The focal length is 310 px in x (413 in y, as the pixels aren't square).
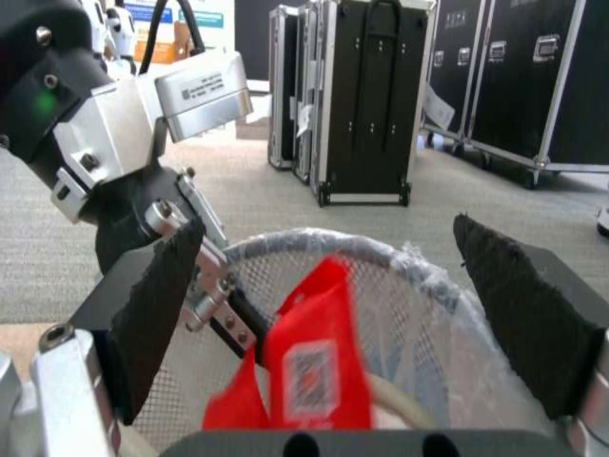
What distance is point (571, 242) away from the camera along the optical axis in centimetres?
138.9

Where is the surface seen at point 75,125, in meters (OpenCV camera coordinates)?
(-0.108, -0.037, 0.144)

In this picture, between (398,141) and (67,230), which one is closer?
(67,230)

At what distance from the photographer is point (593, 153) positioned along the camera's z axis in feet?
6.73

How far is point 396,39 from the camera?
4.325 ft

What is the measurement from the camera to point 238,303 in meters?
0.18

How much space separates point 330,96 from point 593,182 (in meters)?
2.32

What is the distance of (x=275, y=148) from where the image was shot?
1.91m

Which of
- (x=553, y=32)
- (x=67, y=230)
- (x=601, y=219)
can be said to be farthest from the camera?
(x=553, y=32)

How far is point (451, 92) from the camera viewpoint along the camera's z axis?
2.60 metres

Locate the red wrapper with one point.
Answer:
(311, 362)

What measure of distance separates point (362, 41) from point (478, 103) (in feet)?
4.94

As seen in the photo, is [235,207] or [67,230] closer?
[67,230]

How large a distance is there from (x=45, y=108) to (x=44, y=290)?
38.86 inches

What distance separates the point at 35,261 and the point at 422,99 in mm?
1580

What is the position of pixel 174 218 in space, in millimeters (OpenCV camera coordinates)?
(-66, -4, 155)

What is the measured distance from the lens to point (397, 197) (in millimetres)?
1602

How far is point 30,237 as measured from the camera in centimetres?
111.1
